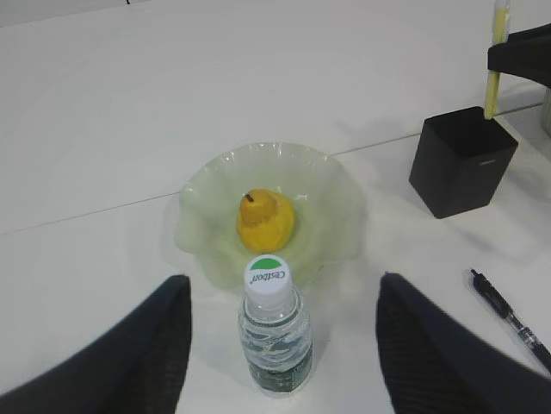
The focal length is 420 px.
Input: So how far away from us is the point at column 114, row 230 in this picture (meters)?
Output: The camera is 0.542 m from the point at column 114, row 230.
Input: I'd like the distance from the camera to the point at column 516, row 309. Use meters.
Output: 0.440 m or so.
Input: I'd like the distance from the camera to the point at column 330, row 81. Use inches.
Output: 28.6 in from the camera.
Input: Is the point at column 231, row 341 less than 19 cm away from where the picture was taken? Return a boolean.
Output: False
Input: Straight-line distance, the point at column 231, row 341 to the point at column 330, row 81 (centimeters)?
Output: Just about 46.9 cm.
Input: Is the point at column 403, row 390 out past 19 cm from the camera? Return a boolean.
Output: False
